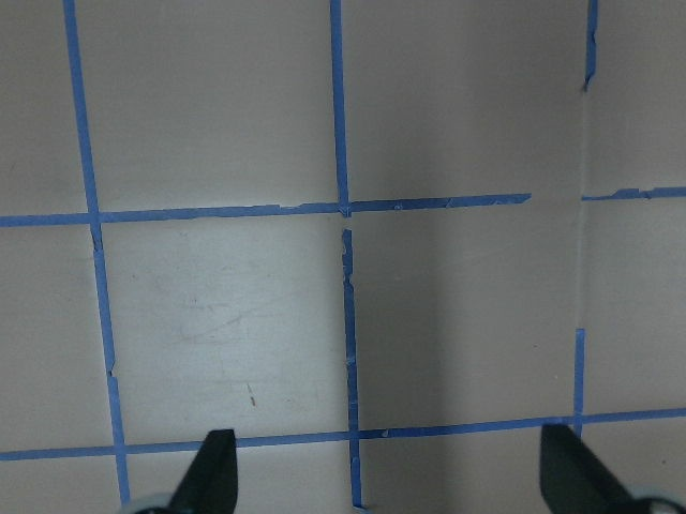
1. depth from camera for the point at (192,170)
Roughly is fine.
0.47 meters
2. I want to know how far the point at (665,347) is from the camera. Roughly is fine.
0.53 meters
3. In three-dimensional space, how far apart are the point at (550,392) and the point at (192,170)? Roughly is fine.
0.43 meters
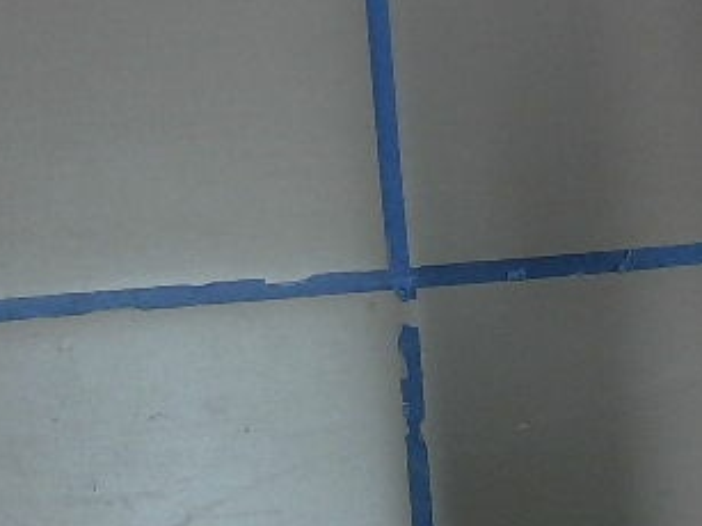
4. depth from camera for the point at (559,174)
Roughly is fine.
0.48 meters
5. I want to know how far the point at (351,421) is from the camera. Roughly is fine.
0.49 meters
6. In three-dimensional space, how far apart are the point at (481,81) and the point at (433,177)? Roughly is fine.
0.05 meters
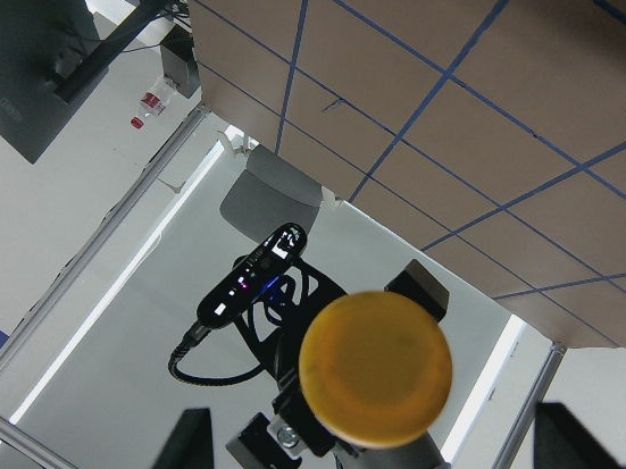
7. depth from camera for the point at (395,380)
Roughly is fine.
0.16 meters
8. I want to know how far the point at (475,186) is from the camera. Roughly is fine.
0.98 meters
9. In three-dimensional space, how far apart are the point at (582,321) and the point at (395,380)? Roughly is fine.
1.24 meters
